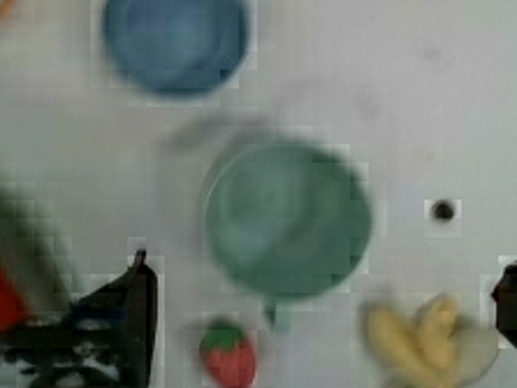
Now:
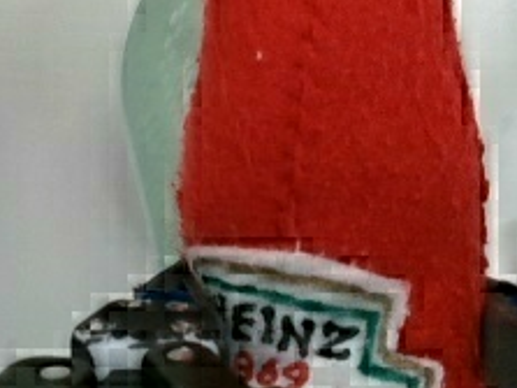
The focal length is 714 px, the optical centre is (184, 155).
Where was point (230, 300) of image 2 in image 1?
moved
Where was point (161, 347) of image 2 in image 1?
on the gripper
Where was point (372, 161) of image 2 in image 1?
out of view
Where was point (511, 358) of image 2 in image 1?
on the gripper
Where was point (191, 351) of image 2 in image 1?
on the gripper
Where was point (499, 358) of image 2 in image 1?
on the gripper
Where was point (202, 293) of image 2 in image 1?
on the gripper
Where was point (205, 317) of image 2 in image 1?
on the gripper
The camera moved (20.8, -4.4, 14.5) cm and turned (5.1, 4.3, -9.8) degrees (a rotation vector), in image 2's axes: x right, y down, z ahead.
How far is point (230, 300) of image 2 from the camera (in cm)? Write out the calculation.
In image 1: it moved, so can't triangulate
Depth by eye ~ 13.3 cm
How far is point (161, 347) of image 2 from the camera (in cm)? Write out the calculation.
In image 1: it moves with the camera, so can't triangulate
Depth by eye ~ 11.2 cm
